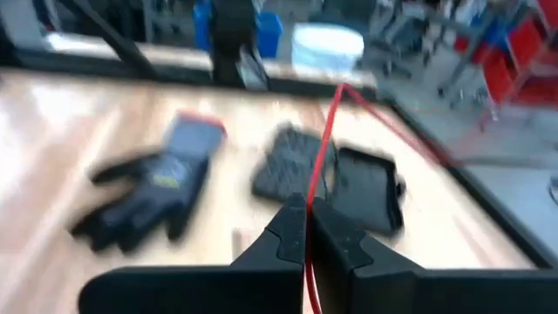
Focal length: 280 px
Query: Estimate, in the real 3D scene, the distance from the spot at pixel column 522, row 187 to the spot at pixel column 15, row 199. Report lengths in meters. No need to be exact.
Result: approximately 2.55 meters
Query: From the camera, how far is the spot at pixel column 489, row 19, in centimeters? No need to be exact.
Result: approximately 268 centimeters
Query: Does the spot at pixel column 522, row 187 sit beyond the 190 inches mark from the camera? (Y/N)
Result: N
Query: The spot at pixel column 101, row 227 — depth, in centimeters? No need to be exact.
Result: approximately 25 centimeters
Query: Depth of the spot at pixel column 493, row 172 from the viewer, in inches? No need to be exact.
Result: approximately 80 inches
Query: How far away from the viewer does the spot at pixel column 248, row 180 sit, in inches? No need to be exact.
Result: approximately 14 inches
